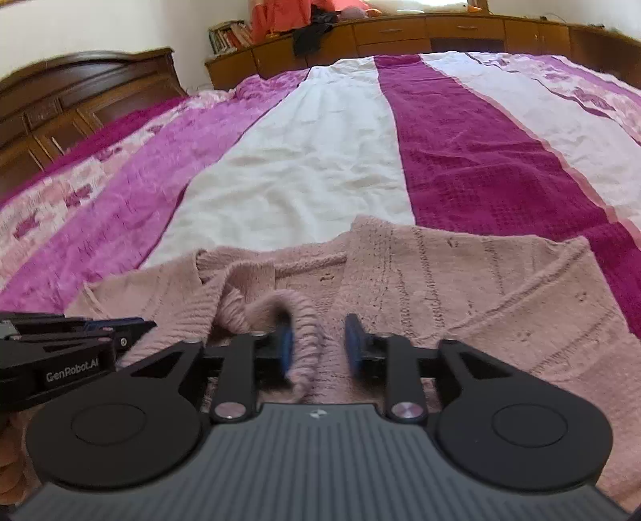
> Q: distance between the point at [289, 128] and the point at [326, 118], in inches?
2.7 inches
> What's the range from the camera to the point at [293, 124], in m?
0.513 meters
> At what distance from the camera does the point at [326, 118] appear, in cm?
49.7 centimeters
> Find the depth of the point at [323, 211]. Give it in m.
0.275 meters
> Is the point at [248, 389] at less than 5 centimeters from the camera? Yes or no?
No
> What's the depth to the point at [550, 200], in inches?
7.9 inches
